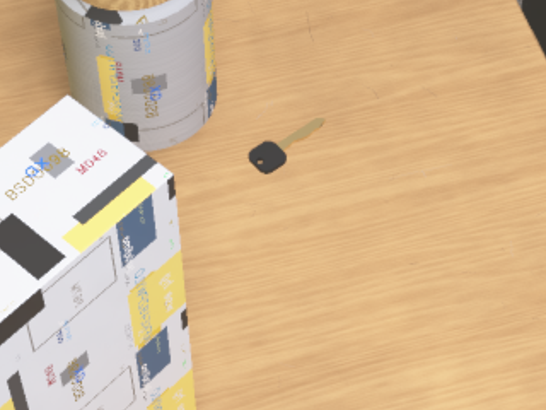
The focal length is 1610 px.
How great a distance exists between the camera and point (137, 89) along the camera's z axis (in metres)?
0.891

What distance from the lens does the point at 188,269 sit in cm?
89.4

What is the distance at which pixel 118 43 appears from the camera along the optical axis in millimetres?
861

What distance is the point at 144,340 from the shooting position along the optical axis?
721 mm

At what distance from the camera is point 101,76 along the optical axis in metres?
0.888

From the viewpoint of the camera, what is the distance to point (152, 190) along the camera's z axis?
0.649 meters

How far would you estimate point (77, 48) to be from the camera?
0.882 metres

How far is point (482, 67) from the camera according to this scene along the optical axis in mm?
979
